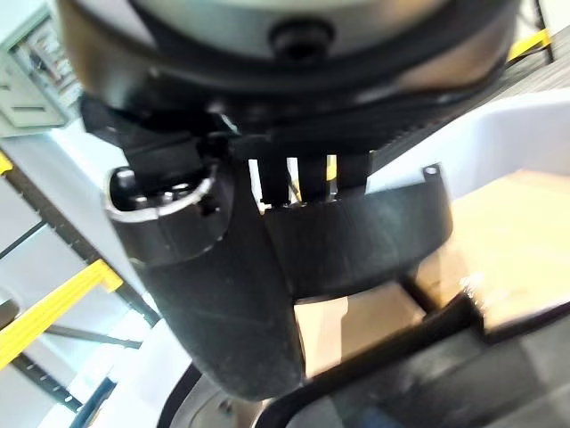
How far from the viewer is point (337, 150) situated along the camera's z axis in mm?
84

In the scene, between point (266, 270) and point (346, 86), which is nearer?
point (346, 86)

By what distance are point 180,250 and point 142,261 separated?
11 millimetres

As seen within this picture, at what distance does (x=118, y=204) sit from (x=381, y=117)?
69 mm

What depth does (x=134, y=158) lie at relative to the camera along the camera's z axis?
67 mm

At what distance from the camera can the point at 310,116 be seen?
6.1 cm

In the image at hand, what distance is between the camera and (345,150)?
0.08m

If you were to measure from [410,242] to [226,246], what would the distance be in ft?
0.24

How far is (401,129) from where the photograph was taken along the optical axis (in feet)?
0.23

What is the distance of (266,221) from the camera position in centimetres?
8.9

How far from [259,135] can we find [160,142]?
0.02 meters

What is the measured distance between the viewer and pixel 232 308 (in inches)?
2.98

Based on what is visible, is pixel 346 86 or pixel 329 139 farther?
pixel 329 139

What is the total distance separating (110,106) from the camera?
0.201 ft

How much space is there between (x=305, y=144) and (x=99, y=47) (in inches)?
1.97

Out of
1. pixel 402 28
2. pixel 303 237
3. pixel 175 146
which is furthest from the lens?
pixel 303 237

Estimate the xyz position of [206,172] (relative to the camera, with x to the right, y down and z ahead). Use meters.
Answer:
(-0.019, -0.013, 0.068)

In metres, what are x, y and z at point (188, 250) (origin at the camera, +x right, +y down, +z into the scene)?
(-0.024, 0.006, 0.068)

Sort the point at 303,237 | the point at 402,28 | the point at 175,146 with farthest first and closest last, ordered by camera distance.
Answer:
1. the point at 303,237
2. the point at 175,146
3. the point at 402,28

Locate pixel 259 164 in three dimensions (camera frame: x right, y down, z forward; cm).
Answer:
(-1.0, -2.5, 11.2)

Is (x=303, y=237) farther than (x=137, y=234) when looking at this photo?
Yes

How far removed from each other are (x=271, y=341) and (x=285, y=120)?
63 millimetres

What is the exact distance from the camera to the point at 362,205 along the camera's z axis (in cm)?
9.7
